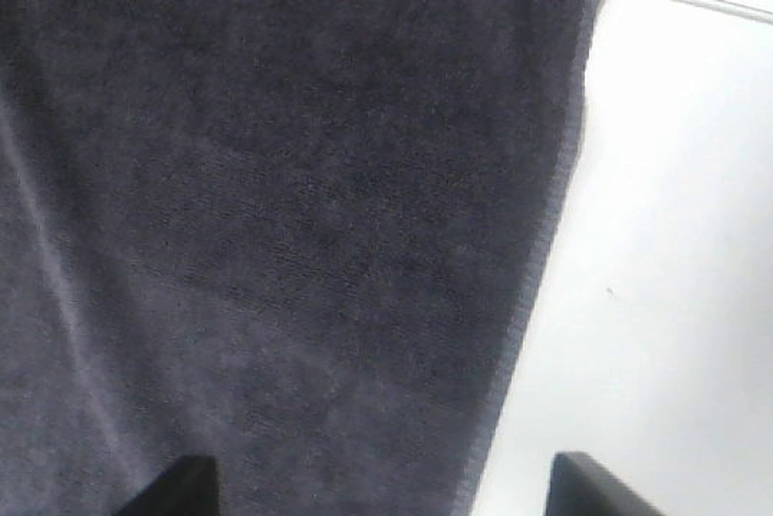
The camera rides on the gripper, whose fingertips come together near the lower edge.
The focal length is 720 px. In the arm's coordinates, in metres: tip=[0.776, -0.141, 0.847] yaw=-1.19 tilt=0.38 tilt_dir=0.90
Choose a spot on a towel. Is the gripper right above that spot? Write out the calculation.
Towel: pixel (252, 288)
Where the gripper would land: (436, 409)
Offset right in the picture ≈ -0.060 m
Offset up in the picture ≈ 0.038 m
Picture right, in the arm's axes = (cos(yaw), sin(yaw)) = (cos(-1.19), sin(-1.19)) = (0.372, -0.928)
Picture up, in the arm's axes = (-sin(yaw), cos(yaw)) = (0.928, 0.372)
Move = offset right × picture right + offset up × picture up = -0.060 × (0.372, -0.928) + 0.038 × (0.928, 0.372) = (0.013, 0.070) m
New position = tip + move = (0.776, -0.141) + (0.013, 0.070) = (0.789, -0.071) m
Distance to move = √(0.013² + 0.070²) = 0.071 m
Lined up (within 0.02 m)? 0.071 ≥ 0.02, so no
